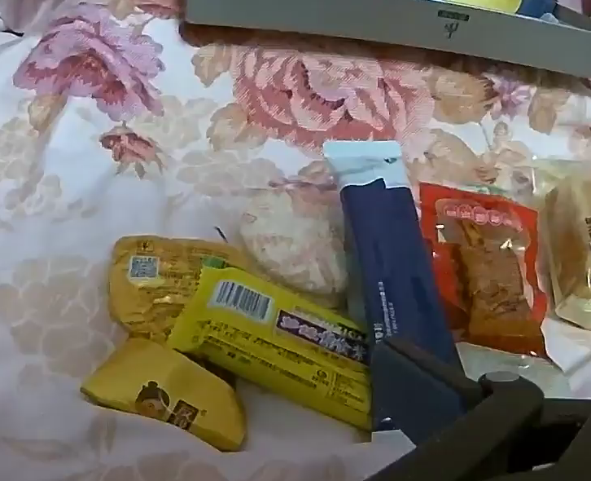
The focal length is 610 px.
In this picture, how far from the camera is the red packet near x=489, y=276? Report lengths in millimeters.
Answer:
~292 mm
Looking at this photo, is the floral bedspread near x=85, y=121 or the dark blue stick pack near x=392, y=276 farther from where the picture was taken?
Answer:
the floral bedspread
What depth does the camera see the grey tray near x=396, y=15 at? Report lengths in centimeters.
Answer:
~38.9 cm
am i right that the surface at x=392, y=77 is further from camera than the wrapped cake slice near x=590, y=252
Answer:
yes
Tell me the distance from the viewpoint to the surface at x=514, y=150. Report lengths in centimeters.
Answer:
~45.6 cm
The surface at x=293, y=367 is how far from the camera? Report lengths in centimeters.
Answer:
~24.2 cm
